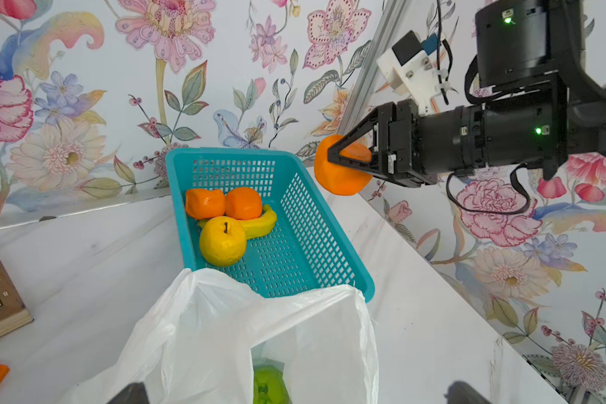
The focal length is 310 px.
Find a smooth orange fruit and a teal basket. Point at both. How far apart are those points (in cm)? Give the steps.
Smooth orange fruit: pixel (242, 200), depth ≈ 58.5 cm
Teal basket: pixel (307, 257), depth ≈ 59.2 cm
Difference in the image plane ≈ 15.9 cm
Depth difference = 59.2 - 58.5 = 0.7 cm
Distance = √(difference in the image plane² + depth difference²) = √(15.9² + 0.7²) = 15.9 cm
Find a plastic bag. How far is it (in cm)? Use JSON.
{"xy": [184, 341], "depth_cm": 26.5}
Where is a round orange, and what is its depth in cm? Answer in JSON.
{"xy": [206, 202], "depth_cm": 54.3}
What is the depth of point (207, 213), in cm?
54.7
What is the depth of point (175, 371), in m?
0.260
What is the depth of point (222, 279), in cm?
26.8
